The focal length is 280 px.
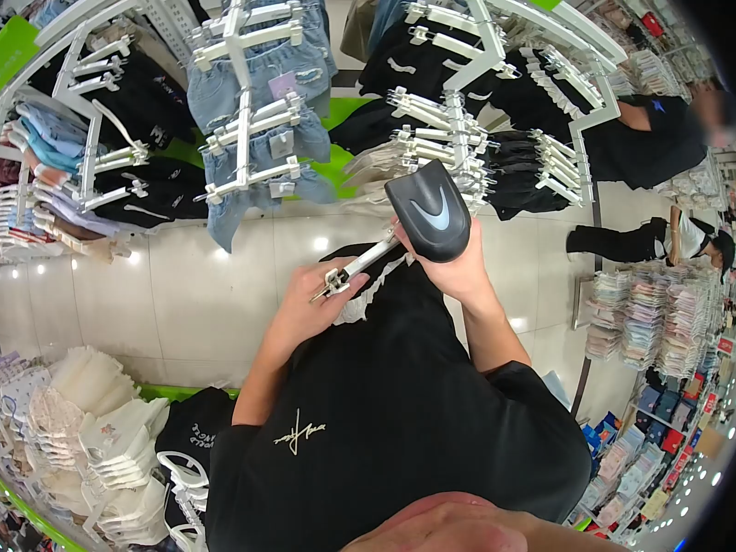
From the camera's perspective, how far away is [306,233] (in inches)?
62.86

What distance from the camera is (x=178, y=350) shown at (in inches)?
53.37

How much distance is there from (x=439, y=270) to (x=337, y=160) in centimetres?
111.5

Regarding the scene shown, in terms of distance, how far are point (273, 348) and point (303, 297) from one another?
0.09 m

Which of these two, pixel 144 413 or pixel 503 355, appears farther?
pixel 144 413

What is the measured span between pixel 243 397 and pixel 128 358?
169.4 cm

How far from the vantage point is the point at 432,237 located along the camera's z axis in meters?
0.27

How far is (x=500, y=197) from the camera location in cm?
87.3

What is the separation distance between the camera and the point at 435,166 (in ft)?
0.86

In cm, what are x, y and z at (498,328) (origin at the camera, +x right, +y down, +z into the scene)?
(18.0, 7.2, 35.7)

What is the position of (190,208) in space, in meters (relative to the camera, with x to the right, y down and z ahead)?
(-0.626, -0.244, 0.841)

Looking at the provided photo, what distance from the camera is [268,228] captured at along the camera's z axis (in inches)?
57.01

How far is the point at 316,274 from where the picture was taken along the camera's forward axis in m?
0.35

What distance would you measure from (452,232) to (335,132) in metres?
0.62

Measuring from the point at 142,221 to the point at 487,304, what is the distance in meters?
0.94

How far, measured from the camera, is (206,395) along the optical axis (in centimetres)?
102.9

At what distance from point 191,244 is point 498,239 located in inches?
71.07

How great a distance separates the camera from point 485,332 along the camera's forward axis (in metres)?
0.36

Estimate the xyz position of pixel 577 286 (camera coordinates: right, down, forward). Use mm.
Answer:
(1767, 85, 1897)
